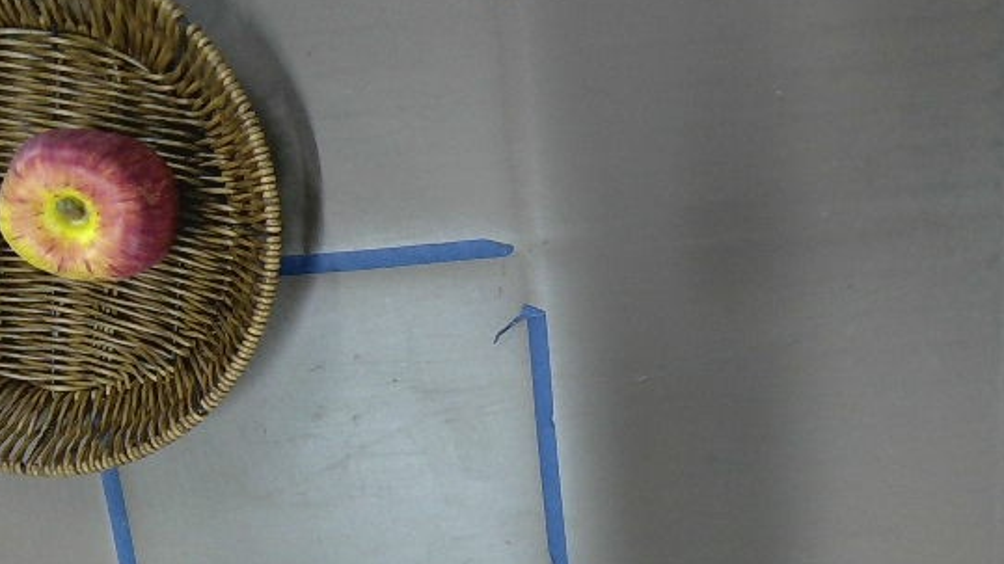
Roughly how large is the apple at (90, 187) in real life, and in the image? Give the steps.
Actual size ≈ 6.4 cm
Edges: (79, 277), (97, 131)
Size in the image = √((97 − 79)² + (277 − 131)²) = 147 px
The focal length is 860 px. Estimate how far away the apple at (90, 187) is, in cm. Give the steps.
Distance = focal length × actual size ÷ size in the image = 860 × 6.4 ÷ 147 = 37.4 cm
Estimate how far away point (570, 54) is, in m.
0.419
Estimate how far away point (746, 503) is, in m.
0.462
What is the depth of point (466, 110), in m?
0.425
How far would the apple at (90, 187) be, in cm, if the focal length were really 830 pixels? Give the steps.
Distance = focal length × actual size ÷ size in the image = 830 × 6.4 ÷ 147 = 36.1 cm
